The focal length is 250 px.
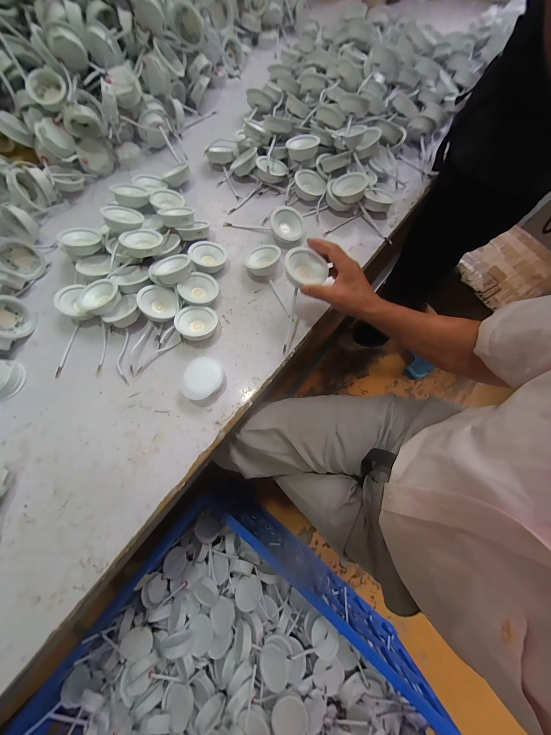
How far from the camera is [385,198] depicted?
529 mm

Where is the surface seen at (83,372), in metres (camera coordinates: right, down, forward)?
(-0.337, 0.009, 0.433)

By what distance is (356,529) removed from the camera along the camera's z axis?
402 millimetres

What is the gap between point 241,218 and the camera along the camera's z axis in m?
0.542

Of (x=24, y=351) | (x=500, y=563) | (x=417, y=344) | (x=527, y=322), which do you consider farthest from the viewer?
(x=24, y=351)

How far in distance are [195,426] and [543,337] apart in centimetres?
44.7

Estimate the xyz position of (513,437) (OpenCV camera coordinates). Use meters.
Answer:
(0.213, 0.062, 0.221)

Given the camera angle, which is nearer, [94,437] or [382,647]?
[94,437]

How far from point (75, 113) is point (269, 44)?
69.3 cm

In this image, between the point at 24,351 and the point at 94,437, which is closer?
the point at 94,437

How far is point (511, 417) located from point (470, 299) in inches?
30.15

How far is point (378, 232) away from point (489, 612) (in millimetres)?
584

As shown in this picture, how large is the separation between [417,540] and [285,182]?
714 millimetres

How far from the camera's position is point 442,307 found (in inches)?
34.53

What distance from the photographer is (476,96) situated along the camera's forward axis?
0.451 metres

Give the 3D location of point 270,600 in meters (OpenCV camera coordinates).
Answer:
(-0.013, 0.599, 0.635)

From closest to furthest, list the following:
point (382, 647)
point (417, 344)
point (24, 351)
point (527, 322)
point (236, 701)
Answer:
point (527, 322) → point (417, 344) → point (24, 351) → point (236, 701) → point (382, 647)

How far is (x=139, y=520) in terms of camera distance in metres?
0.363

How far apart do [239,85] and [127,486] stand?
1057 millimetres

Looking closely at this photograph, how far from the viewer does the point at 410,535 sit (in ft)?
0.965

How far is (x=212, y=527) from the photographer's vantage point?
711 mm

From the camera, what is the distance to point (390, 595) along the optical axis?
361mm

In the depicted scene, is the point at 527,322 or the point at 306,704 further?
the point at 306,704
